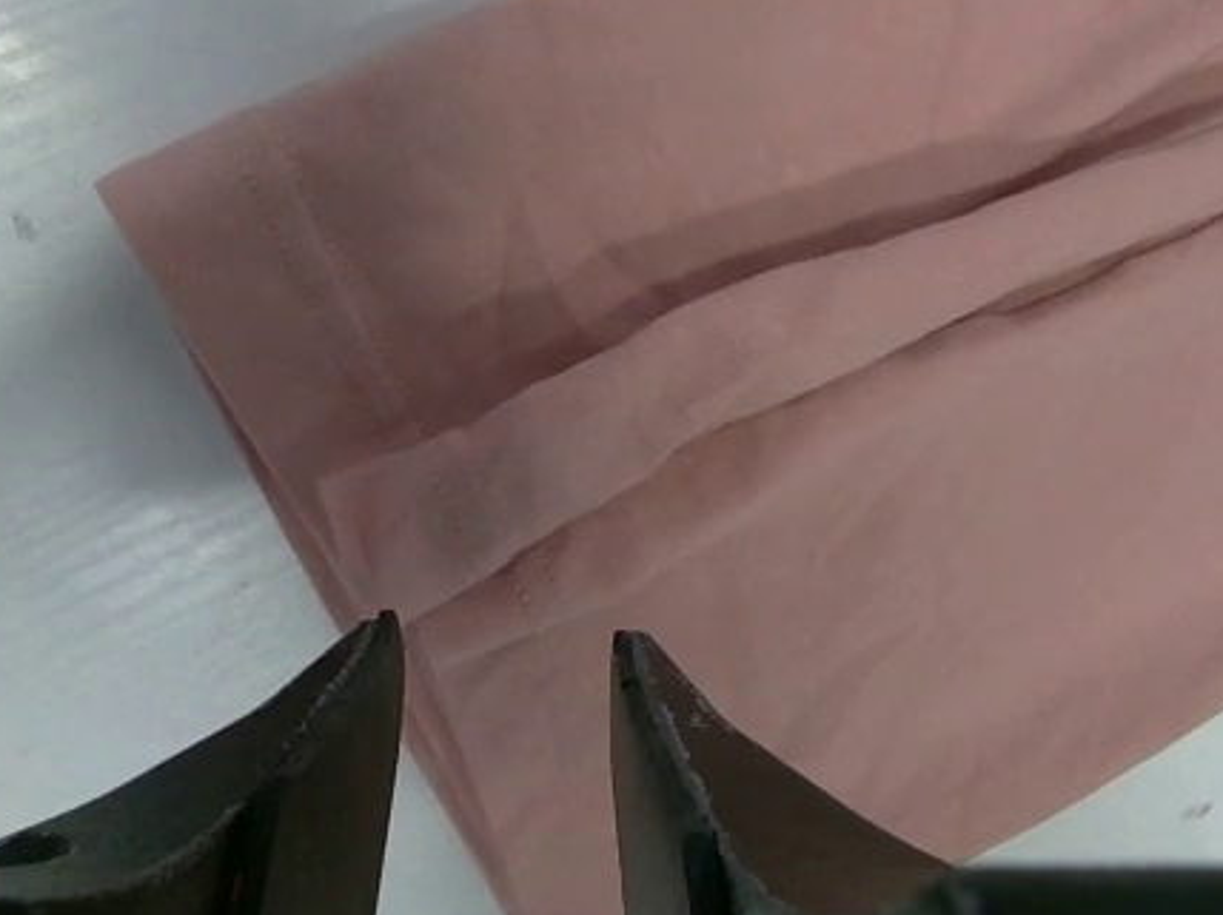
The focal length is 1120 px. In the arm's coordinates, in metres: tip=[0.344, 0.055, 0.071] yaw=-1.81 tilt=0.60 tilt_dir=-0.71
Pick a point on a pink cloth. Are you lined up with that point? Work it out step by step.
Pink cloth: pixel (905, 286)
Where the gripper would land, going straight down: (445, 544)
Error right in the image ≈ 0.087 m
Error up in the image ≈ 0.038 m
Image right, in the arm's axes = (cos(yaw), sin(yaw)) = (cos(-1.81), sin(-1.81)) = (-0.237, -0.972)
Image up, in the arm's axes = (-sin(yaw), cos(yaw)) = (0.972, -0.237)
Move = error right * image right + error up * image up = 0.087 * (-0.237, -0.972) + 0.038 * (0.972, -0.237) = (0.016, -0.094) m
Target = tip + move = (0.344, 0.055) + (0.016, -0.094) = (0.360, -0.039) m
Distance to move = sqrt(0.016^2 + (-0.094)^2) = 0.095 m
Lined up (within 0.02 m)? 0.095 >= 0.02, so no
